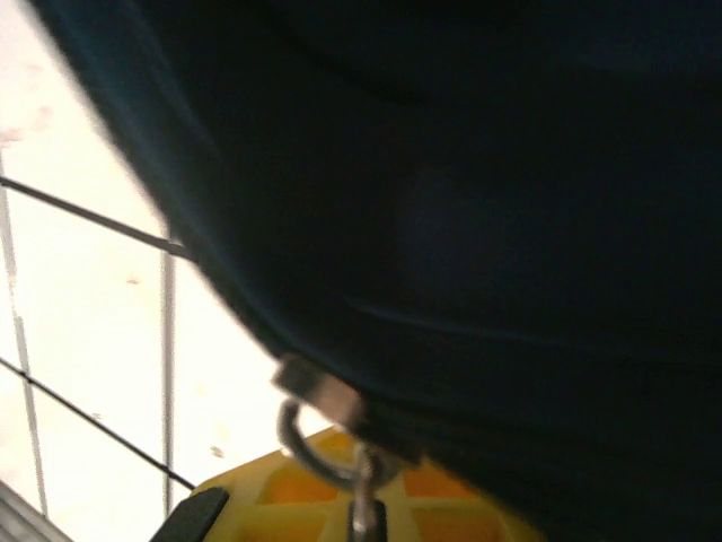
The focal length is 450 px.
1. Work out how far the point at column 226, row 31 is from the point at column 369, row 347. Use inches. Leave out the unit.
3.6
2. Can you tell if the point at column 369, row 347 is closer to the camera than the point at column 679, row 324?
Nope.
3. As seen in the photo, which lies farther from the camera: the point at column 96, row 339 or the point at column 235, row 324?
point at column 96, row 339
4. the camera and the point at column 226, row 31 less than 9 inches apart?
Yep.
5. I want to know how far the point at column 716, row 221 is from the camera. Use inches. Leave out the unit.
3.5
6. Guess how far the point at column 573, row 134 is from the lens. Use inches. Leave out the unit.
3.8
